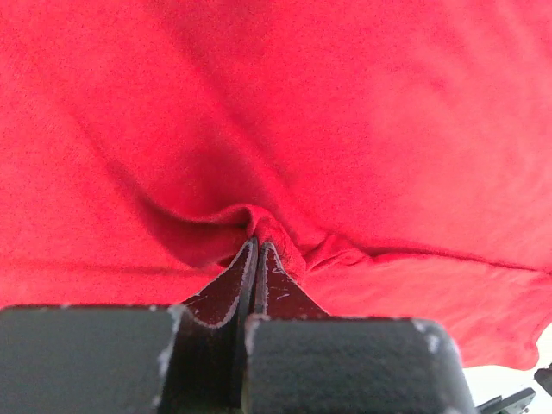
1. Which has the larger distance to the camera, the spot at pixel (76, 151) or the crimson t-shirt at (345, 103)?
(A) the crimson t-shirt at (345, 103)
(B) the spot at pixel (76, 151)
(A) the crimson t-shirt at (345, 103)
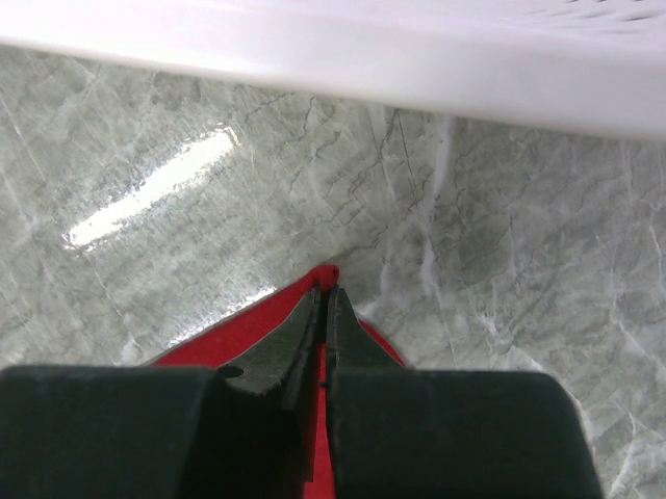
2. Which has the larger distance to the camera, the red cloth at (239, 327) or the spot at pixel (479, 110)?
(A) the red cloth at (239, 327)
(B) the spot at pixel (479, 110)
(A) the red cloth at (239, 327)
